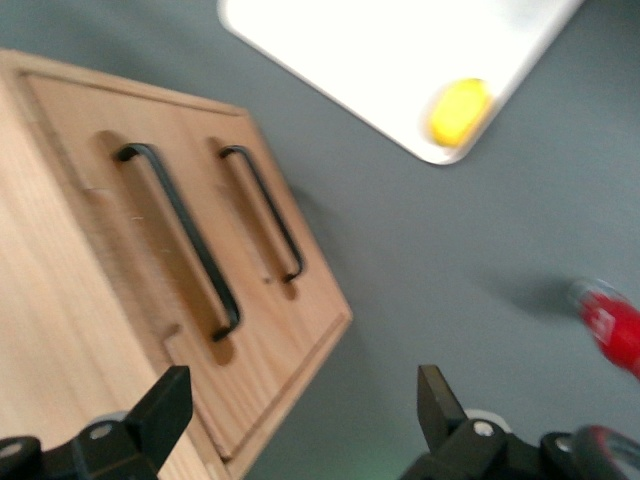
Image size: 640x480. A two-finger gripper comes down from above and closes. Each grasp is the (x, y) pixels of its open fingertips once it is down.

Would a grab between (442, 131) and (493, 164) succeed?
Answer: No

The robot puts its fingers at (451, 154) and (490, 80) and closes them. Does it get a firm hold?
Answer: Yes

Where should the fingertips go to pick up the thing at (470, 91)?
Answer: [[432, 99], [485, 129]]

